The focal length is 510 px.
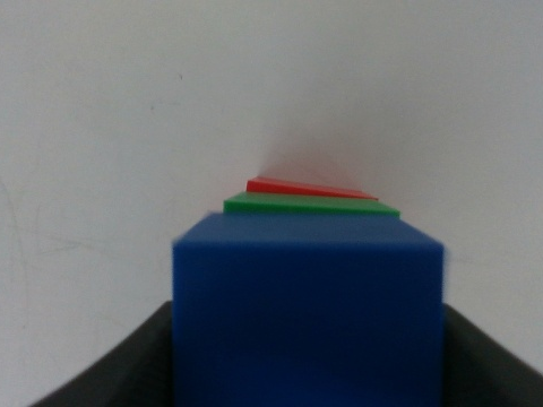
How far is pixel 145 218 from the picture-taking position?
0.24 metres

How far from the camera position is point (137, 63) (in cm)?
23.5

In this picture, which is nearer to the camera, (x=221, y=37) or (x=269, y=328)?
(x=269, y=328)

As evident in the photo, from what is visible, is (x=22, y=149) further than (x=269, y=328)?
Yes

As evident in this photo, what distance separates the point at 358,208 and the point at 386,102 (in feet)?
0.27

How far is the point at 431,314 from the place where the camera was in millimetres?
100

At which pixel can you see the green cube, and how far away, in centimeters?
(310,206), 16.8 centimeters

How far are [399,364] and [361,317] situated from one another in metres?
0.01

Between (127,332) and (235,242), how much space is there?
16.3cm

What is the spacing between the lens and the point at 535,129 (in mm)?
238

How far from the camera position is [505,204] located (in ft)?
0.78

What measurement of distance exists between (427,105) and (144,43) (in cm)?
13.3

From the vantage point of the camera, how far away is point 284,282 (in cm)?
9.8

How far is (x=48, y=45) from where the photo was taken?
234 millimetres

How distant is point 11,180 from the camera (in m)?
0.24

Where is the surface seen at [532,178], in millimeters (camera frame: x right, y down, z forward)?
(121, -12, 239)

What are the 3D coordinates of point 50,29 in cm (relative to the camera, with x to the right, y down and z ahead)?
(-10.1, -7.9, 23.4)

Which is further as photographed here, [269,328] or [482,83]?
[482,83]

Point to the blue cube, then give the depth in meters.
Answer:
[309, 305], 0.098 meters
